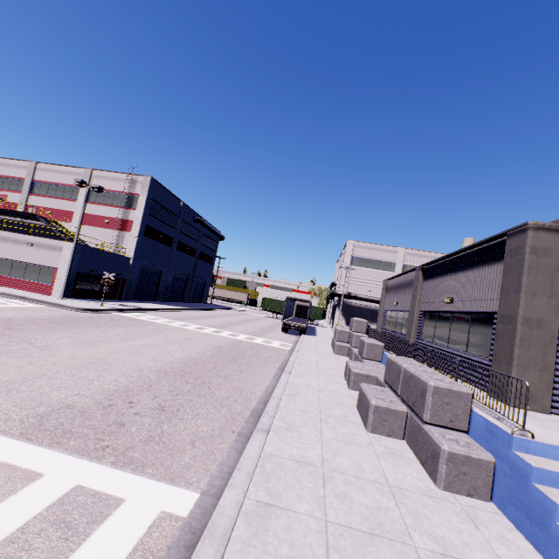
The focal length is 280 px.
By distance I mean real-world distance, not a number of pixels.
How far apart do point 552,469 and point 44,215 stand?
4237cm

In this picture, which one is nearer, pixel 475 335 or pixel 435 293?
pixel 475 335

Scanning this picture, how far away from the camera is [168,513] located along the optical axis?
4.07 meters

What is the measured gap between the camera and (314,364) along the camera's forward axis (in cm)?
1533

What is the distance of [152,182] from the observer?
33531 millimetres

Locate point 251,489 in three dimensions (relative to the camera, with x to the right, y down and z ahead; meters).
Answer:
(-0.44, 3.38, 4.50)

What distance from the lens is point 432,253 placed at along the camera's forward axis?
4394 cm

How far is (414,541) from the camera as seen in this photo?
13.2 feet

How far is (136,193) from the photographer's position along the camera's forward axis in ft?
110

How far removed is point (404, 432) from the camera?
24.6ft

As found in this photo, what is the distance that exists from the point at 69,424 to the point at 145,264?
32.3m

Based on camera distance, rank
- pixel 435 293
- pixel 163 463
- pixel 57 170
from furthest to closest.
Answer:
pixel 57 170 → pixel 435 293 → pixel 163 463

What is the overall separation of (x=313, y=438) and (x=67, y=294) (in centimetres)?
2676

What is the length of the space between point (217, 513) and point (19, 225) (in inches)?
1782

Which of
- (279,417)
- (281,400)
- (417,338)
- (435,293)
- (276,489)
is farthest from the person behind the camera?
(417,338)

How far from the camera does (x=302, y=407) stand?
8.53 meters

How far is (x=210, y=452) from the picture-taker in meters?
5.76

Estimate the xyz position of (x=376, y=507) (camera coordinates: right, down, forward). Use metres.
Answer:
(1.61, 3.76, 4.62)

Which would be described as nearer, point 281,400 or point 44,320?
point 281,400

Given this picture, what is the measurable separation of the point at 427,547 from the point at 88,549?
446 centimetres

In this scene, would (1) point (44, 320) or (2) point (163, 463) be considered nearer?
(2) point (163, 463)

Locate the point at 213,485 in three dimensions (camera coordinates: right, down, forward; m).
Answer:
(-1.11, 3.47, 4.72)

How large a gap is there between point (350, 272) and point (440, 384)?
1558 inches
